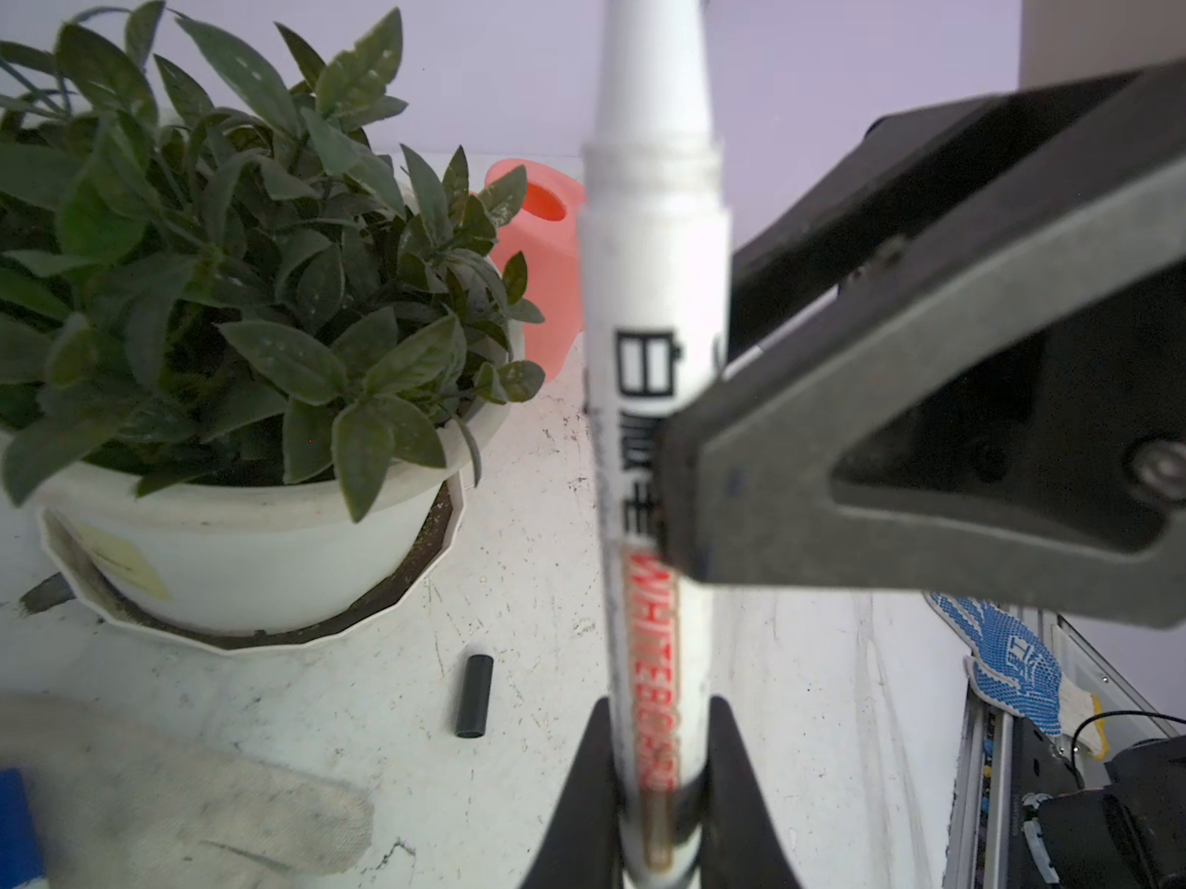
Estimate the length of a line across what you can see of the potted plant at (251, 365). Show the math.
Physical size ≈ 19.6 cm
Opposite edges: (251, 48), (251, 631)
Size in pixels = 631 − 48 = 583 px
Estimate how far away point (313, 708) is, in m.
0.224
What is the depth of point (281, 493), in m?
0.131
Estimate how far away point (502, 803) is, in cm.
23.9
